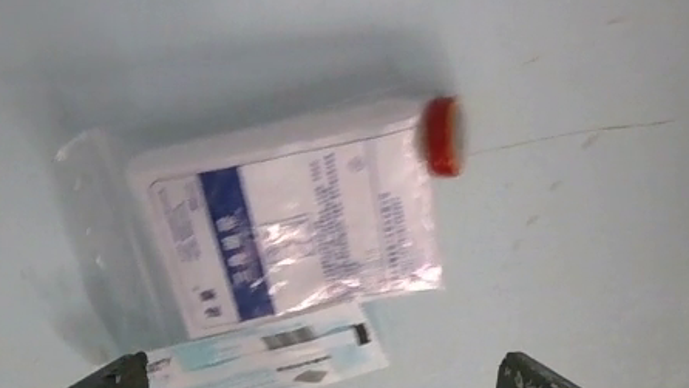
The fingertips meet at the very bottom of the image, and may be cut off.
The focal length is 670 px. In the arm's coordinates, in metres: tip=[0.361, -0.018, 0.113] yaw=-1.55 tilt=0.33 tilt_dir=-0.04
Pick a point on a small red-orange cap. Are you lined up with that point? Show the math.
Small red-orange cap: pixel (441, 135)
Going straight down, the gripper lands at: (317, 219)
Offset right in the image ≈ 0.039 m
Offset up in the image ≈ 0.026 m
Image right, in the arm's axes = (cos(yaw), sin(yaw)) = (cos(-1.55), sin(-1.55)) = (0.021, -1.000)
Image up, in the arm's axes = (-sin(yaw), cos(yaw)) = (1.000, 0.021)
Move = offset right × image right + offset up × image up = 0.039 × (0.021, -1.000) + 0.026 × (1.000, 0.021) = (0.027, -0.038) m
Target = tip + move = (0.361, -0.018) + (0.027, -0.038) = (0.388, -0.056) m
Distance to move = √(0.027² + (-0.038)²) = 0.047 m
Lined up (within 0.02 m)? 0.047 ≥ 0.02, so no
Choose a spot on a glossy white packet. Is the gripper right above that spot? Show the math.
Glossy white packet: pixel (294, 223)
Going straight down, the gripper lands at: (317, 219)
Offset right in the image ≈ -0.008 m
Offset up in the image ≈ -0.001 m
Image right, in the arm's axes = (cos(yaw), sin(yaw)) = (cos(-1.55), sin(-1.55)) = (0.021, -1.000)
Image up, in the arm's axes = (-sin(yaw), cos(yaw)) = (1.000, 0.021)
Move = offset right × image right + offset up × image up = -0.008 × (0.021, -1.000) + (-0.001) × (1.000, 0.021) = (-0.001, 0.008) m
Target = tip + move = (0.361, -0.018) + (-0.001, 0.008) = (0.360, -0.010) m
Distance to move = √((-0.001)² + 0.008²) = 0.008 m
Lined up (within 0.02 m)? 0.008 < 0.02, so yes
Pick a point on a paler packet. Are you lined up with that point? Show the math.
Paler packet: pixel (263, 362)
Going straight down, the gripper lands at: (317, 219)
Offset right in the image ≈ -0.022 m
Offset up in the image ≈ -0.067 m
Image right, in the arm's axes = (cos(yaw), sin(yaw)) = (cos(-1.55), sin(-1.55)) = (0.021, -1.000)
Image up, in the arm's axes = (-sin(yaw), cos(yaw)) = (1.000, 0.021)
Move = offset right × image right + offset up × image up = -0.022 × (0.021, -1.000) + (-0.067) × (1.000, 0.021) = (-0.067, 0.021) m
Target = tip + move = (0.361, -0.018) + (-0.067, 0.021) = (0.294, 0.003) m
Distance to move = √((-0.067)² + 0.021²) = 0.070 m
Lined up (within 0.02 m)? 0.070 ≥ 0.02, so no
